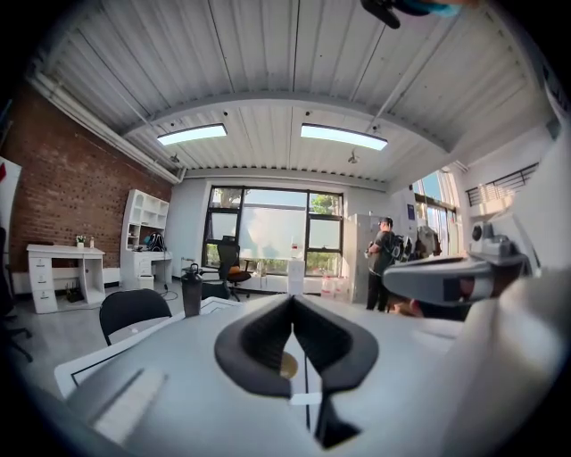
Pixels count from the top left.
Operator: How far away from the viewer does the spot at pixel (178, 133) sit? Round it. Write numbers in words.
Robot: One hundred thirty-one centimetres.
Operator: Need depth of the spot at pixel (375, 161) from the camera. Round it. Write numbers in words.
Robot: Two hundred thirty-four centimetres.
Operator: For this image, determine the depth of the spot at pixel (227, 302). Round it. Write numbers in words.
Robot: Sixty-six centimetres.
